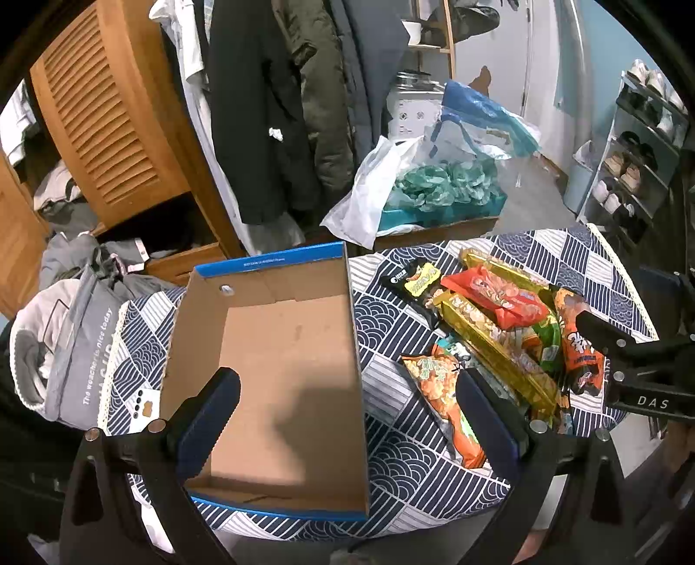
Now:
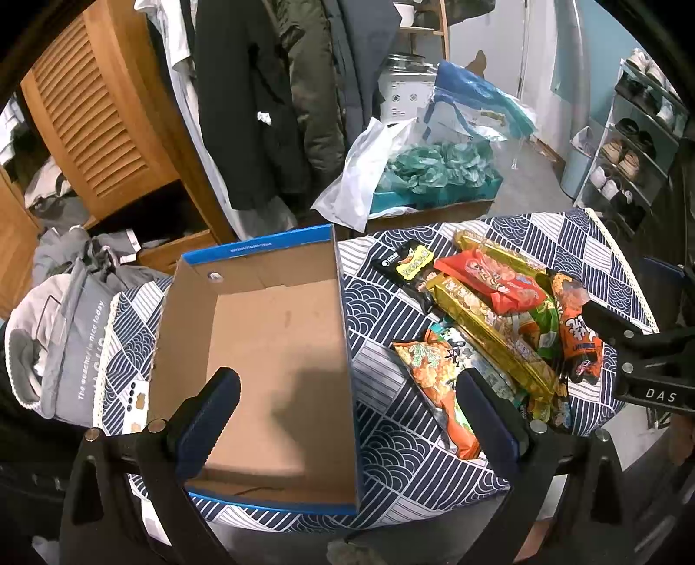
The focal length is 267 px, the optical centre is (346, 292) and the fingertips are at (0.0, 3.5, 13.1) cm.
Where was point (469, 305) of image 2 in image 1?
[475, 321]
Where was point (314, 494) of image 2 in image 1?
[322, 502]
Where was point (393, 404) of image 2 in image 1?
[401, 416]
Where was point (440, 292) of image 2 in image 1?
[447, 308]
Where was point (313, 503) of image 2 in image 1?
[321, 510]
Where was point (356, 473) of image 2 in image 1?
[366, 482]
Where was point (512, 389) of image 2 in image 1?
[516, 401]
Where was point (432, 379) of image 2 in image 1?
[439, 392]
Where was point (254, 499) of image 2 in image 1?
[260, 505]
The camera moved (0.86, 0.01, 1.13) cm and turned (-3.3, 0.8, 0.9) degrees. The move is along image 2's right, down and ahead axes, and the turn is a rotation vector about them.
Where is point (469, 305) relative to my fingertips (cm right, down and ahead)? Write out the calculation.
In image 1: (475, 321)
Lens distortion: small
Corrected for the turn = (475, 321) rotated by (3.3, -0.8, -0.9) degrees = (470, 303)
Disparity in y = 303 - 305 = -2 px, too small to triangulate
Depth: about 29.4 cm
Right of the camera: about 14.7 cm
Down from the camera: about 1.5 cm
Offset = (right, down, depth) - fingertips = (14.7, 1.5, 29.4) - (0.0, 3.5, 13.1) = (14.7, -2.0, 16.3) cm
Is that point where the fingertips would close? no
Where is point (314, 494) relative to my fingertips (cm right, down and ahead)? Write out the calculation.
In image 1: (322, 502)
Lens distortion: too large to triangulate
Depth: about 22.3 cm
Right of the camera: about -3.3 cm
Down from the camera: about 21.5 cm
Offset = (right, down, depth) - fingertips = (-3.3, 21.5, 22.3) - (0.0, 3.5, 13.1) = (-3.3, 18.0, 9.2) cm
Is that point where the fingertips would close? no
